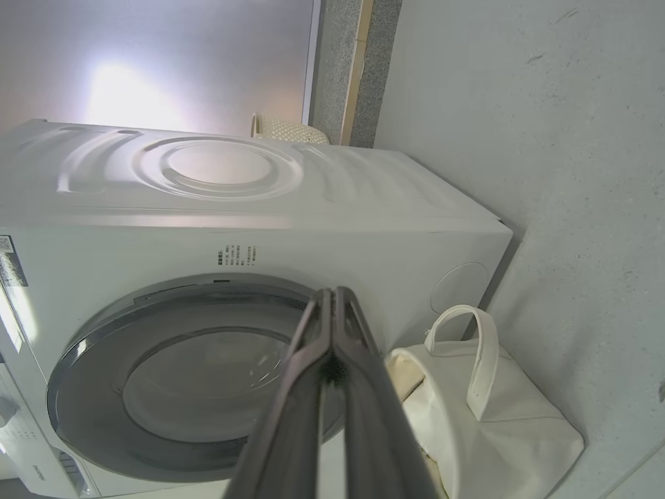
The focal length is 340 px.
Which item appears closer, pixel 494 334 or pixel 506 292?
pixel 494 334

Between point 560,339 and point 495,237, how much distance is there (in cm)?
18.2

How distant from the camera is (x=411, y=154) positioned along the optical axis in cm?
91.6

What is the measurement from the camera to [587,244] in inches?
18.58

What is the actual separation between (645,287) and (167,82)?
1340mm

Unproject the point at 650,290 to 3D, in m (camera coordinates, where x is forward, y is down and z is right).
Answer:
(0.397, 0.049, 0.382)

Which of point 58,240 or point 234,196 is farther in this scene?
point 234,196

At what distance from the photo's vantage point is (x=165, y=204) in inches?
16.56

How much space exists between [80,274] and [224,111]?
100.0 cm

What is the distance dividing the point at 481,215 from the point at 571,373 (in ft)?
0.90

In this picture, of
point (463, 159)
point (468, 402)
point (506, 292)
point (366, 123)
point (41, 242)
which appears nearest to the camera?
point (41, 242)

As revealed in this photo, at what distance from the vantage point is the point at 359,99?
1.05 metres

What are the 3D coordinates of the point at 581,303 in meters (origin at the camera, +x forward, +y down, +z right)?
(0.477, 0.077, 0.354)

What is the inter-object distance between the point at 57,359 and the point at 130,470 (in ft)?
0.85

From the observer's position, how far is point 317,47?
3.949ft

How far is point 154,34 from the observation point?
106.2cm

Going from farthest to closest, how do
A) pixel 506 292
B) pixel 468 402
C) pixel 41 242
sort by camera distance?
1. pixel 506 292
2. pixel 468 402
3. pixel 41 242

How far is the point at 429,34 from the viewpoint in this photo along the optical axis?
844mm

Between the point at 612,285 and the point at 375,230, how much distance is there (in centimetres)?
32.0

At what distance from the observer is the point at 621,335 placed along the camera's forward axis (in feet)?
1.40

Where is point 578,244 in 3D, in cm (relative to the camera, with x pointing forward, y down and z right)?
(48.5, -0.6, 35.5)

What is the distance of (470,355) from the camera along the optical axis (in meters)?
0.52

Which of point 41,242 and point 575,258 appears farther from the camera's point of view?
point 575,258
